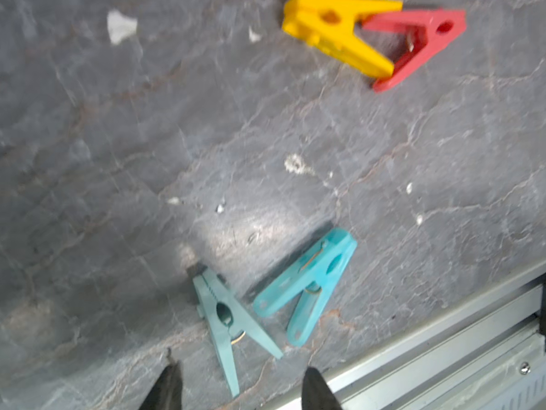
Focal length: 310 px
Question: If the pale teal clothespin at pixel (227, 314) and the brighter teal clothespin at pixel (310, 275) got mixed up and traded places, where would the pale teal clothespin at pixel (227, 314) sit relative to the brighter teal clothespin at pixel (310, 275) afterward, right or left?
Answer: Right.

Question: Which direction, right or left in the image, do you nudge the brighter teal clothespin at pixel (310, 275) to move it nearer the pale teal clothespin at pixel (227, 314)?
Answer: Left.

